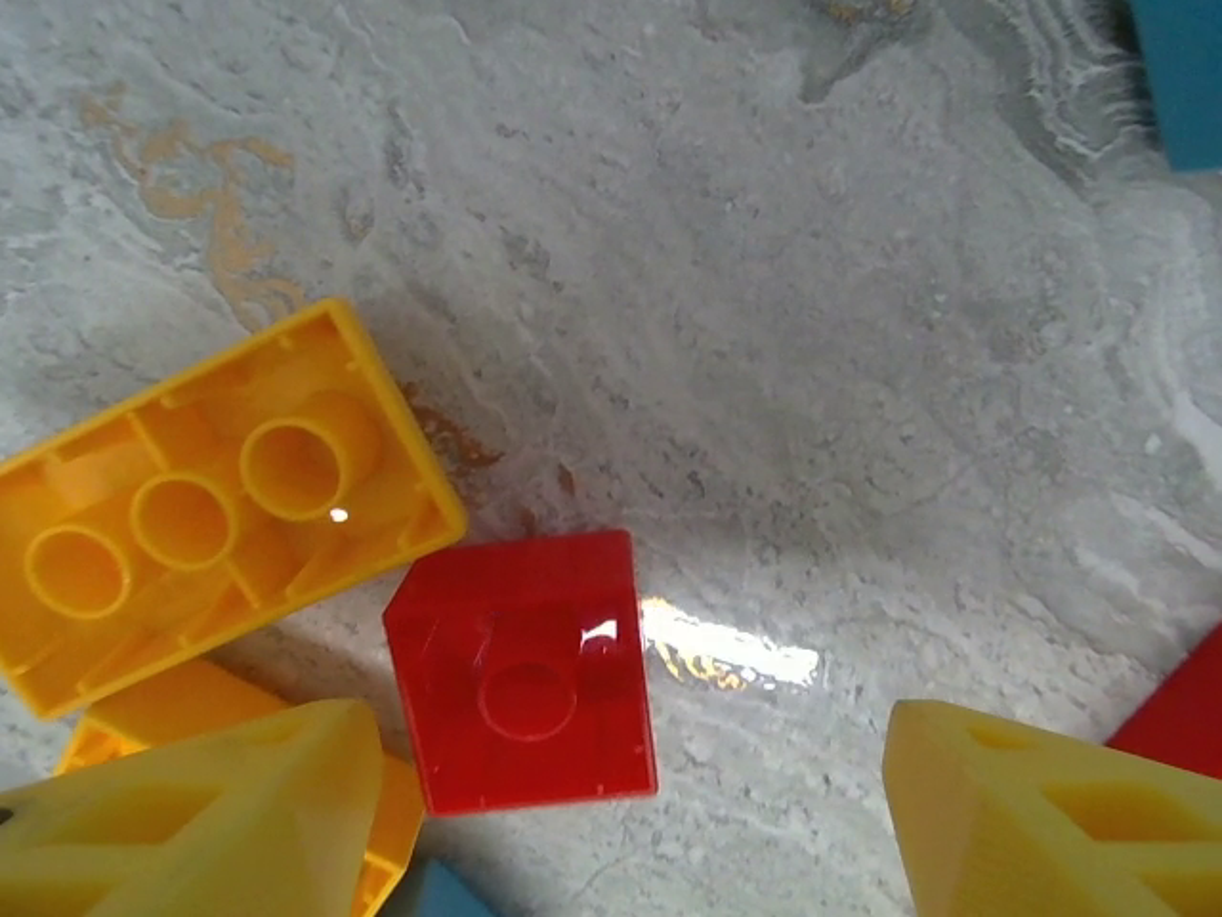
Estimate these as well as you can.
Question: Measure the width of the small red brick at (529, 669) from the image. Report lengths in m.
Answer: 0.031

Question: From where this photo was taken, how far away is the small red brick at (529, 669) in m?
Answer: 0.096

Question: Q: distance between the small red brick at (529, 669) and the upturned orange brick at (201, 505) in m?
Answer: 0.046

